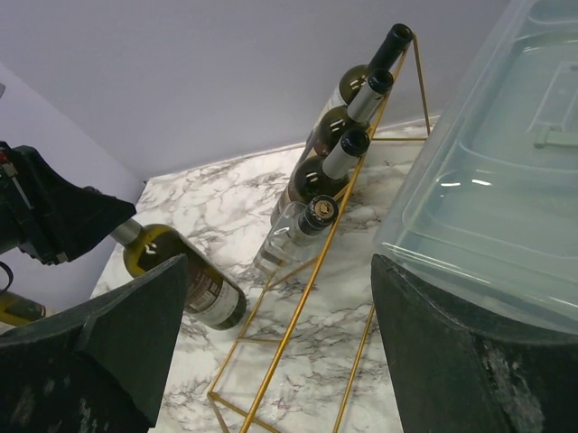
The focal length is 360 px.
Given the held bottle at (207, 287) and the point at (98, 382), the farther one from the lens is the held bottle at (207, 287).
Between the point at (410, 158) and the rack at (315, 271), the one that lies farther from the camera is the point at (410, 158).
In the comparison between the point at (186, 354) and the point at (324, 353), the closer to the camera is the point at (324, 353).
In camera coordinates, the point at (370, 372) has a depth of 450 millimeters.
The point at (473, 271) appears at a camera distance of 264 millimeters.
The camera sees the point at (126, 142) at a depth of 879 millimeters.
